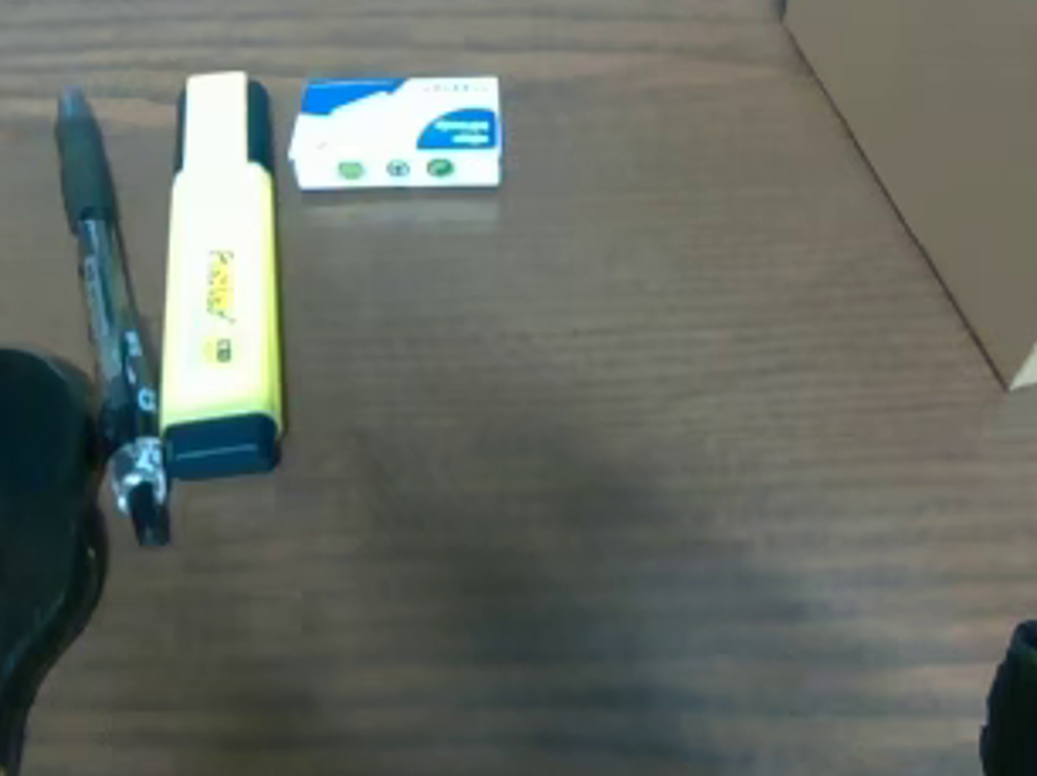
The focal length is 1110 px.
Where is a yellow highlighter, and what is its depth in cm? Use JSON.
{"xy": [218, 293], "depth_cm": 24.9}
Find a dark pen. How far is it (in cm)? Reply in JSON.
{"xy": [130, 425], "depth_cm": 23.2}
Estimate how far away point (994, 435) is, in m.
0.237
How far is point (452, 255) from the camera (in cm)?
27.3
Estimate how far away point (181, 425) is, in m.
0.230
